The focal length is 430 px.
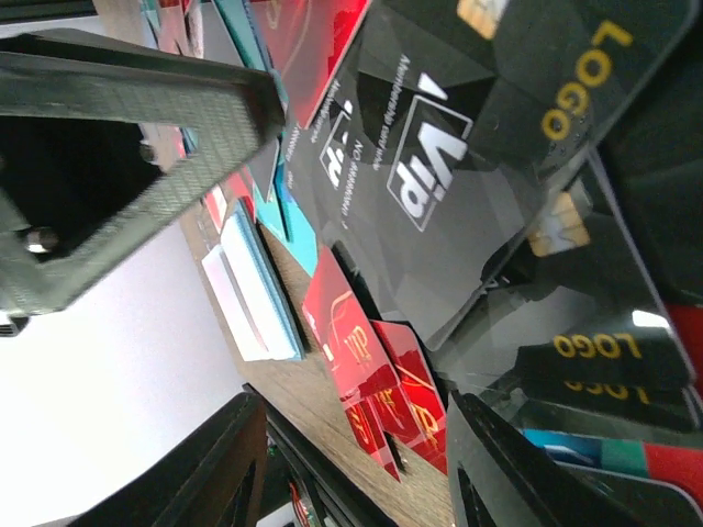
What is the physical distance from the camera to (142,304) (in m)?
0.744

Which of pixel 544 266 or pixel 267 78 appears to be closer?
pixel 544 266

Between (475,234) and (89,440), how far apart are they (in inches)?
32.35

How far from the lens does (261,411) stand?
0.097 m

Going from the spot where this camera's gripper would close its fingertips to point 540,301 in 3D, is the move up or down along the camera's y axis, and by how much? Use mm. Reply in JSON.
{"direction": "up", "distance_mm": 28}

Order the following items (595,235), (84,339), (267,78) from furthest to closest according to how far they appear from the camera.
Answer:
(84,339) > (267,78) > (595,235)

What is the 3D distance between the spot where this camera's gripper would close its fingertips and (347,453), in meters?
0.191

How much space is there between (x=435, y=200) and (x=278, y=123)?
0.050 meters

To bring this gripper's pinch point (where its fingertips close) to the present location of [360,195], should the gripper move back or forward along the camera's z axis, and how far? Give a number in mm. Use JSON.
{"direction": "forward", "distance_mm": 22}

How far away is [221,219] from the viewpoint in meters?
0.357

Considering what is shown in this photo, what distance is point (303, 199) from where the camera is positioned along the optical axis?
6.34 inches

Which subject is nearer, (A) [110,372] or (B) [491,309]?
(B) [491,309]

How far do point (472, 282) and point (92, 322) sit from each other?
0.780m

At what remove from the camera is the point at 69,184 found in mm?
122

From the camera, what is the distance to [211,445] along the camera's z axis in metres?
0.069

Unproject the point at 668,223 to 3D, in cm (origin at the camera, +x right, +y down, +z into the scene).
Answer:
(3.9, -0.5, 5.2)

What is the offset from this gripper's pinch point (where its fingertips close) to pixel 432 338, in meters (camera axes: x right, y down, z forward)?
(0.020, -0.015, 0.015)

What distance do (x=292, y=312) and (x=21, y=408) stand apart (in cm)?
66.2

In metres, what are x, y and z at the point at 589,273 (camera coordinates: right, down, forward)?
(0.036, 0.002, 0.064)

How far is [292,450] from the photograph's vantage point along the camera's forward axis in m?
0.444

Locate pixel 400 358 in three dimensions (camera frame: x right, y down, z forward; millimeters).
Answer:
(16, 30, 134)

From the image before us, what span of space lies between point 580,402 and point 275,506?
0.495 m

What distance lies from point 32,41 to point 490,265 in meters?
0.132

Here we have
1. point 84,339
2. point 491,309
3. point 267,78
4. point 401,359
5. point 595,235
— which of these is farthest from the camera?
point 84,339

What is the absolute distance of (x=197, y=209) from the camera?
0.462 metres

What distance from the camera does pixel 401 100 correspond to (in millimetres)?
87

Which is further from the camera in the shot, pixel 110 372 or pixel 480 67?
pixel 110 372
